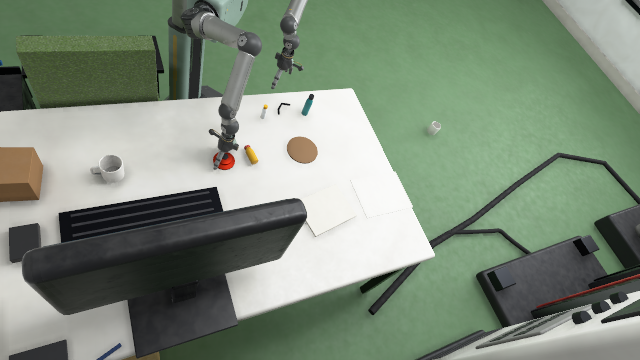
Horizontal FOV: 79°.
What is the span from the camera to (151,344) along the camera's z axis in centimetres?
139.4

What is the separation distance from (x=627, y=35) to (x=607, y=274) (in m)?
3.578

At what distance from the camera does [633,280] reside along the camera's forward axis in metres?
2.148

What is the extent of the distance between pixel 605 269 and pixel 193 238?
371.1 centimetres

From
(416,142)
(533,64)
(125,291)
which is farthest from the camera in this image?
(533,64)

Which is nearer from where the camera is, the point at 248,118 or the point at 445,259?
the point at 248,118

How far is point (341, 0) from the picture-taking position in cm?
420.6

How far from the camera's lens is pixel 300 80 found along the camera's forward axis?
3.388 metres

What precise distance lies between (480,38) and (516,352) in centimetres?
417.1

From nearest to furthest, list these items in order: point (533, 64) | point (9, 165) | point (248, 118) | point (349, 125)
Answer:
point (9, 165) → point (248, 118) → point (349, 125) → point (533, 64)

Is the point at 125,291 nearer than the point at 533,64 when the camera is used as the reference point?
Yes

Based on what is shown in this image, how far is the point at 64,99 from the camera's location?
69.27 inches

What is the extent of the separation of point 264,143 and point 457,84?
2.828 metres

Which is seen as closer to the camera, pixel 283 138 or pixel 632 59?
pixel 283 138

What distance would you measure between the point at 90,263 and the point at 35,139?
102.6 centimetres

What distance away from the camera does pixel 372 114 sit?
3.452m

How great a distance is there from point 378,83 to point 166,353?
282.7 cm

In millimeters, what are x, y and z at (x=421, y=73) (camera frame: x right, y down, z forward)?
(1048, -1099, 3985)

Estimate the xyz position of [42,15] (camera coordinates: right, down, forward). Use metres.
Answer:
(-2.079, -1.233, 2.893)

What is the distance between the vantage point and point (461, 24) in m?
4.743

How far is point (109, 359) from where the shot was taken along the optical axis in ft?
4.413

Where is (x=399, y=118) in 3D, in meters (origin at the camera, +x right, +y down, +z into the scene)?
(0.728, -0.563, 3.535)

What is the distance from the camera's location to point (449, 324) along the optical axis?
2639 millimetres
